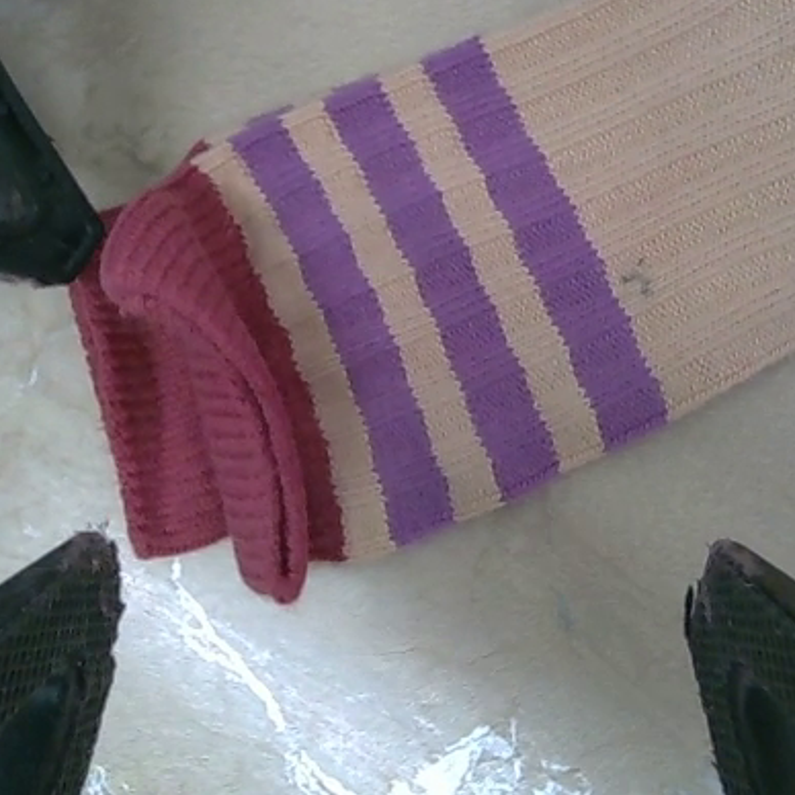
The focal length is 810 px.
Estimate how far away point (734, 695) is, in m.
0.087
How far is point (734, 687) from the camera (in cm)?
8.7
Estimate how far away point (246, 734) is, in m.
0.162
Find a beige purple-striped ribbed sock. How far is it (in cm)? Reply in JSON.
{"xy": [453, 275], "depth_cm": 16.6}
